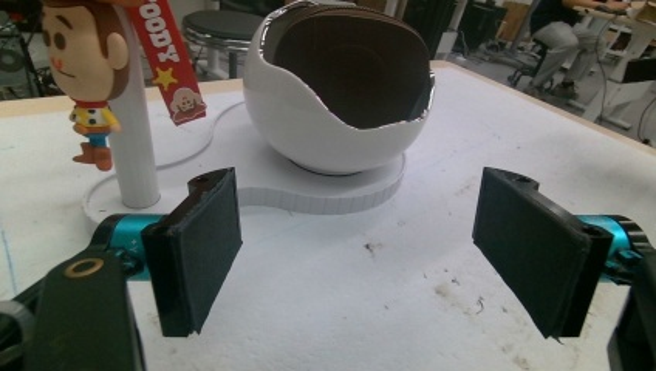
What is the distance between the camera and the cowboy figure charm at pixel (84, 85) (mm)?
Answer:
Around 115 millimetres.
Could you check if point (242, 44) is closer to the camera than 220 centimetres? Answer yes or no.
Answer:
Yes.
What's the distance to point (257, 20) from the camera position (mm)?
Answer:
Its depth is about 1153 millimetres.
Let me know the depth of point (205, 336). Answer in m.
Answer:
Point (205, 336) sits about 0.154 metres away.
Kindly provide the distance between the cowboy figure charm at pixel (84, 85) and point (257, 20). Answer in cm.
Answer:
Roughly 117.8 centimetres in a straight line.
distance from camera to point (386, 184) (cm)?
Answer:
26.0 centimetres.
